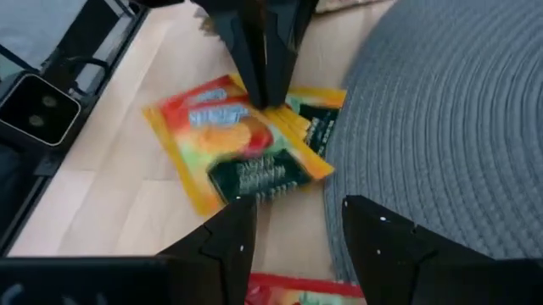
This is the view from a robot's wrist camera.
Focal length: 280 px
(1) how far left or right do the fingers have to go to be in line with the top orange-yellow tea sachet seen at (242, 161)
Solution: 2.7 centimetres to the left
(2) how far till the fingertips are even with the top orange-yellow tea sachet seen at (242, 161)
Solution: About 3.6 centimetres
